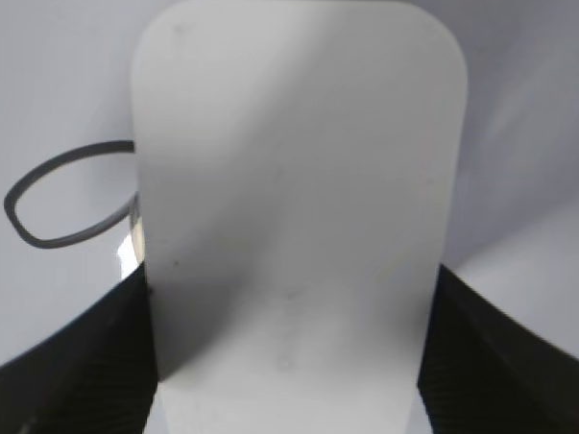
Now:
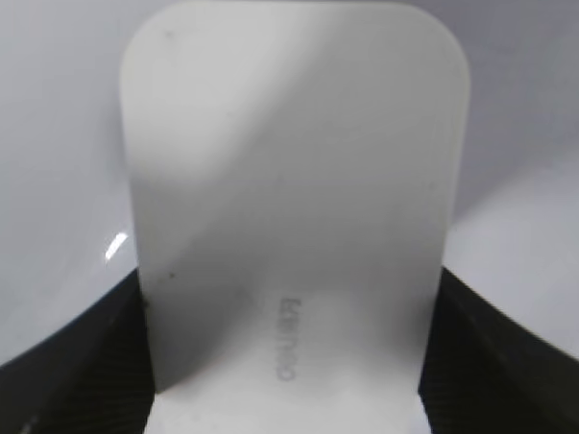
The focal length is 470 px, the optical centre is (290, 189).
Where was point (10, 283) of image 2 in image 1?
out of view
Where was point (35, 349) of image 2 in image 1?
on the gripper
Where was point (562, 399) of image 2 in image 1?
on the gripper
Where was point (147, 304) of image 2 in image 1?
on the gripper
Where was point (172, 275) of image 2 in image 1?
moved
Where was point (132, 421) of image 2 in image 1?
on the gripper
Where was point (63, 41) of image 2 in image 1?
out of view
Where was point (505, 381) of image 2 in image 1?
on the gripper
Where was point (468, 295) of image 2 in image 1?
on the gripper
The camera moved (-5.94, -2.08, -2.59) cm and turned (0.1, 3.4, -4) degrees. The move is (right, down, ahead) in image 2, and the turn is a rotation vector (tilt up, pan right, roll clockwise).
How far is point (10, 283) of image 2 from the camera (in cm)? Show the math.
Match in image 1: out of view, so can't triangulate
Depth by eye ≈ 18.6 cm
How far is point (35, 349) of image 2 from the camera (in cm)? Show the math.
Match in image 1: it moves with the camera, so can't triangulate
Depth by eye ≈ 7.9 cm
